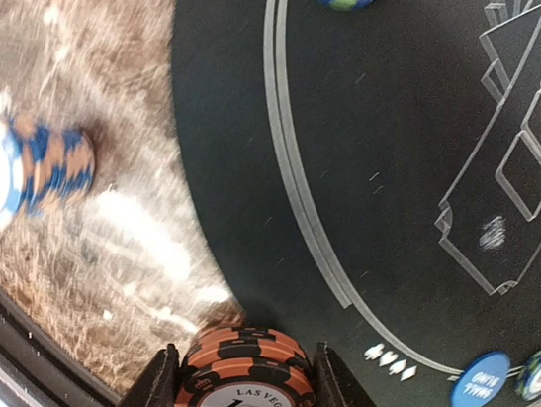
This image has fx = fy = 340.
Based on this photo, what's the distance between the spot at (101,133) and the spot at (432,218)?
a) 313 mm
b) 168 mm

b) 168 mm

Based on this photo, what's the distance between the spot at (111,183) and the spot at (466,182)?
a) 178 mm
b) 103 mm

a) 178 mm

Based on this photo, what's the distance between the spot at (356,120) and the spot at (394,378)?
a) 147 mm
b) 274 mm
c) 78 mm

a) 147 mm

